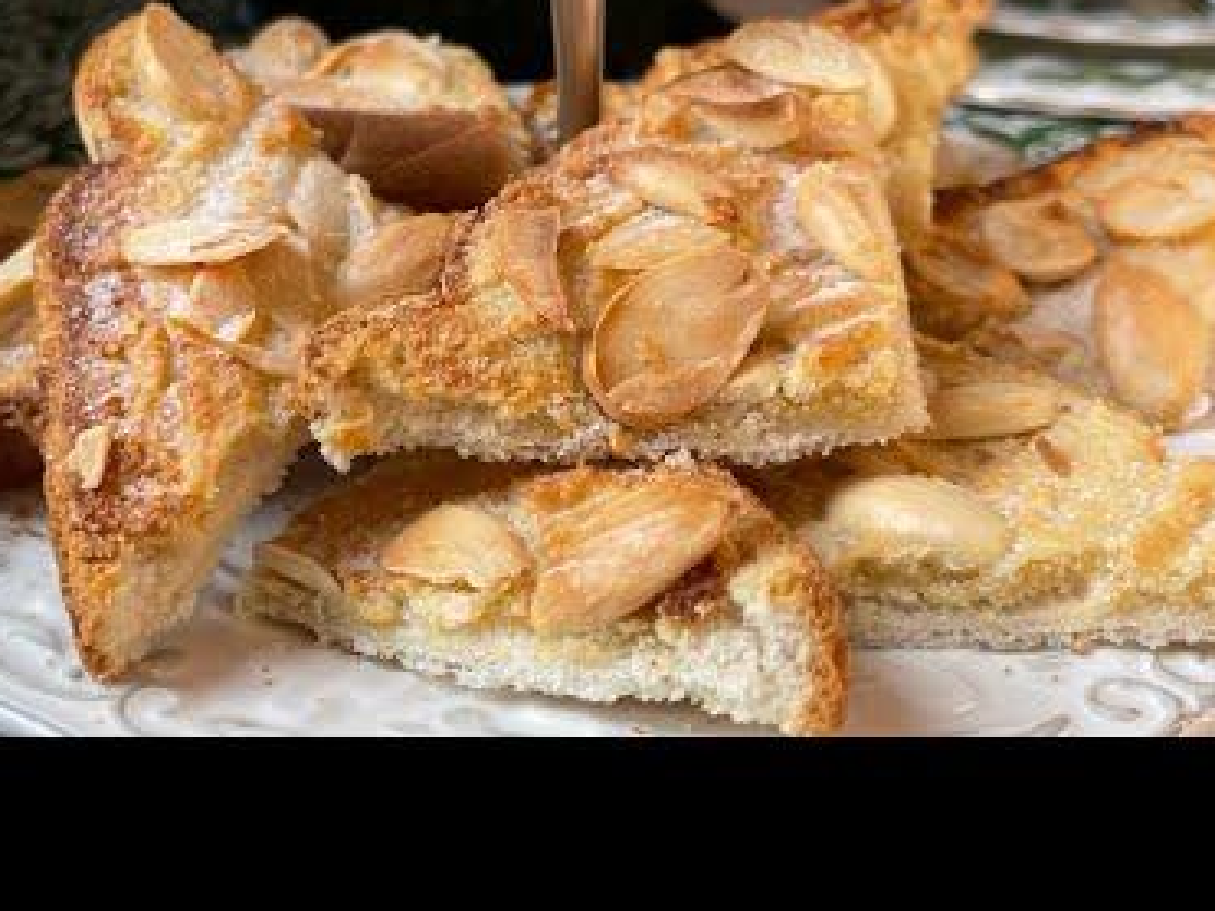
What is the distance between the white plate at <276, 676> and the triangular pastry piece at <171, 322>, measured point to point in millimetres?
52 mm
